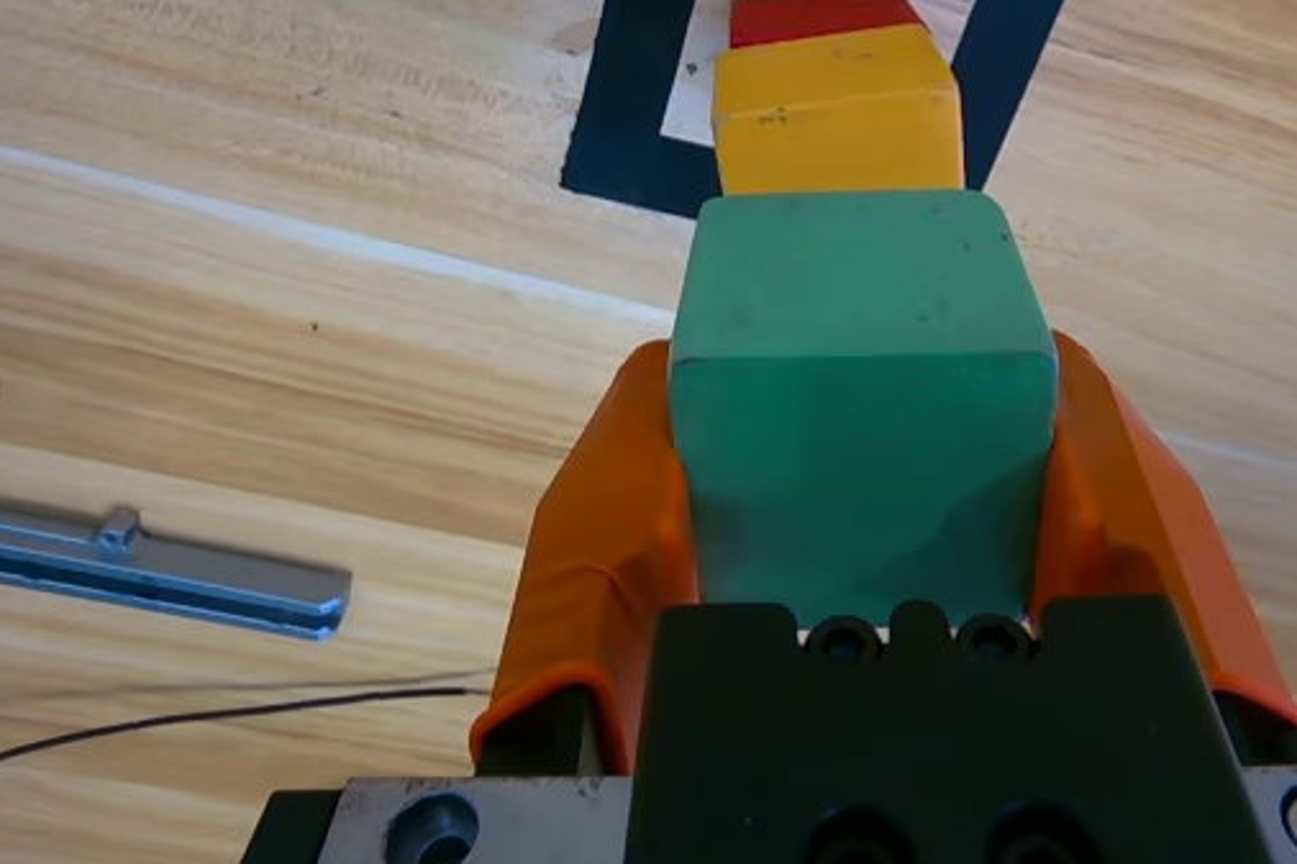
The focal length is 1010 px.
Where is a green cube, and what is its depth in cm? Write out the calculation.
Position in the image: (859, 349)
Opposite edges: (673, 412), (1055, 402)
Size in the image = sqrt((1055 - 673)^2 + (412 - 402)^2) = 382 px
Actual size ≈ 4.2 cm
Distance = focal length * actual size / size in the image = 1010 * 4.2 / 382 = 11.1 cm
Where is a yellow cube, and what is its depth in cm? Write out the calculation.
Position in the image: (854, 111)
Opposite edges: (713, 113), (959, 106)
Size in the image = sqrt((959 - 713)^2 + (113 - 106)^2) = 246 px
Actual size ≈ 4.0 cm
Distance = focal length * actual size / size in the image = 1010 * 4.0 / 246 = 16.4 cm
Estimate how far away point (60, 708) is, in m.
0.332
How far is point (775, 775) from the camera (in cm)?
6.7
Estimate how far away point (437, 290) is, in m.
0.264
